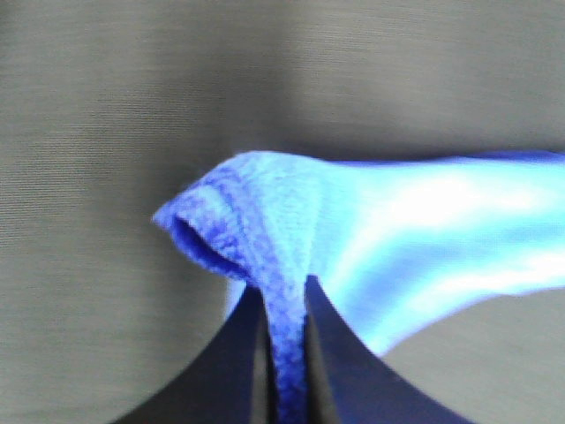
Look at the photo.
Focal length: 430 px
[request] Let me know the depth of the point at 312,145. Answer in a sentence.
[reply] It's about 24.1 cm away.
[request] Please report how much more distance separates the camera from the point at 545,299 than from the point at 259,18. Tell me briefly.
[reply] by 5.6 cm
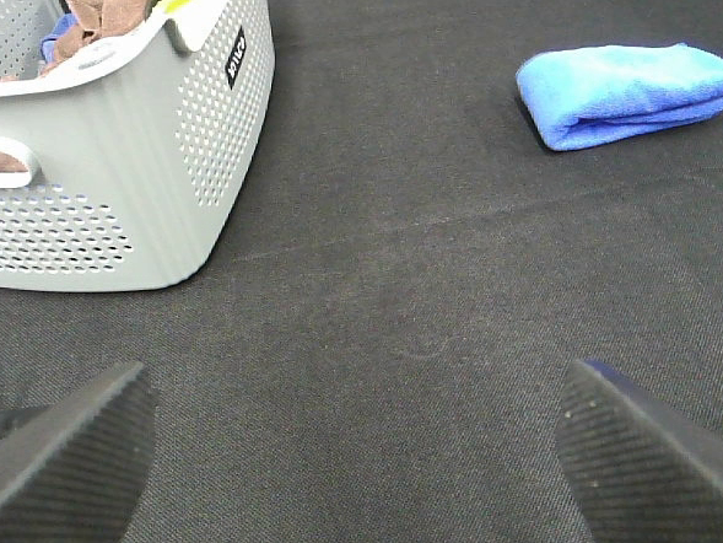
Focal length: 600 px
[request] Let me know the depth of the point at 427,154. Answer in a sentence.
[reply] It's about 49.5 cm away.
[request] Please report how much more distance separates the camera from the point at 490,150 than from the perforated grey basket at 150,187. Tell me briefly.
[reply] by 14.9 cm
